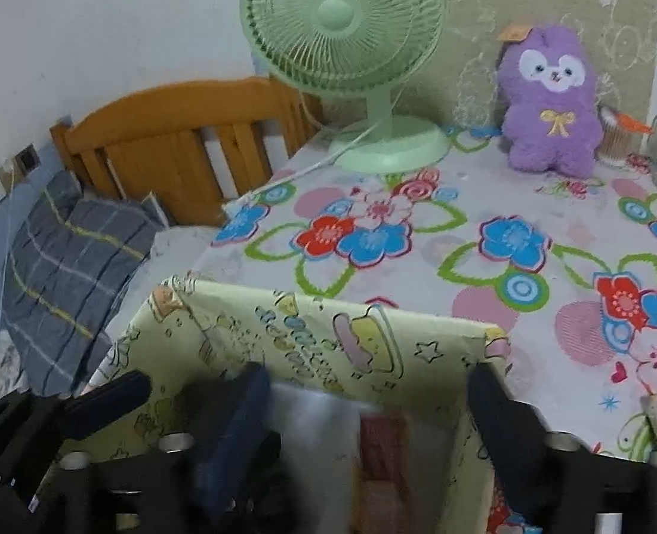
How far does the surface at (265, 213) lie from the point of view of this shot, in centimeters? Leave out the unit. 43.3
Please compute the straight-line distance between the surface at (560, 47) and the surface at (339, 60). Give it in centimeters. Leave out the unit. 30.4
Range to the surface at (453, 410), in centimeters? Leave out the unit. 18.8
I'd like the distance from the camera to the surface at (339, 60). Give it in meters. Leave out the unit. 0.338
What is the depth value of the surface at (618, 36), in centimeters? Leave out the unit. 32.5
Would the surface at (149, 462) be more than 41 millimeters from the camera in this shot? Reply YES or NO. YES.
